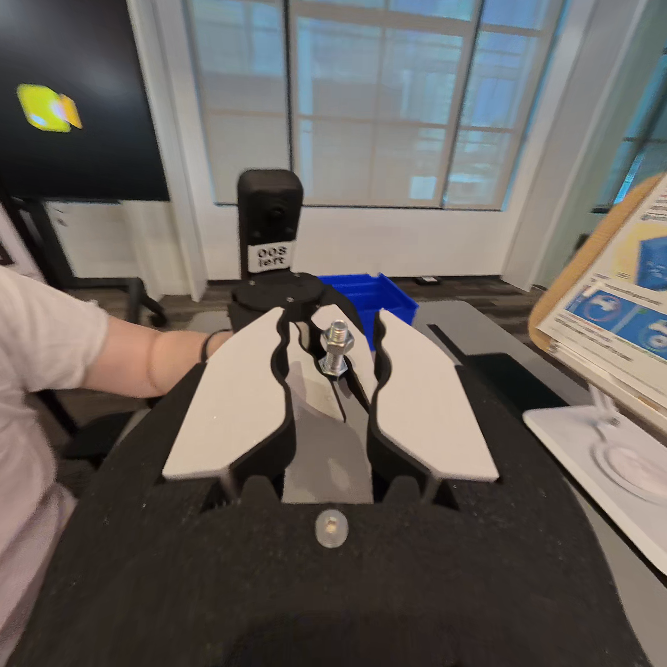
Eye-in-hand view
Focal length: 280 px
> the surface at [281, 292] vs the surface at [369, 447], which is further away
surface at [281, 292]
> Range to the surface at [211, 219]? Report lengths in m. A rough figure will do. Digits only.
2.6
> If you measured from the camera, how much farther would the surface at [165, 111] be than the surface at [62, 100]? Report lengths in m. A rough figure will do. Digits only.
0.9
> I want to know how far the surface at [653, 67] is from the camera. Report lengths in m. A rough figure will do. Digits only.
2.3
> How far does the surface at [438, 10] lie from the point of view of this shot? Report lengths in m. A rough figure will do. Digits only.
2.2
